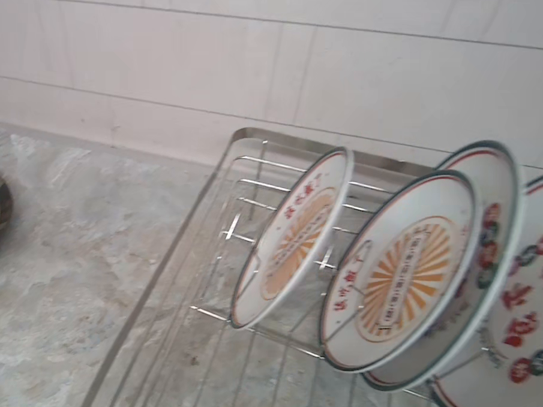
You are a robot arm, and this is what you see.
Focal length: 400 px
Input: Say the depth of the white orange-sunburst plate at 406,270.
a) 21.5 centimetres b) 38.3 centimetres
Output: b) 38.3 centimetres
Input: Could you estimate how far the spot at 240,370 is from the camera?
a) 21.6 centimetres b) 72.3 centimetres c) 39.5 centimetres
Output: c) 39.5 centimetres
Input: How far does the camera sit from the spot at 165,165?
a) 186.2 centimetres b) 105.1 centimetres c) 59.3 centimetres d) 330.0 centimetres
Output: c) 59.3 centimetres
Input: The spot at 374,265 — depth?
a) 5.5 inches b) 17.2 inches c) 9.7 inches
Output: b) 17.2 inches
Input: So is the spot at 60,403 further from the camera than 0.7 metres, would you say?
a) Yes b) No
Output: b) No
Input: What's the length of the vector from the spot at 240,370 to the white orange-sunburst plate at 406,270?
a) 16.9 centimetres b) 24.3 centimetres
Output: a) 16.9 centimetres
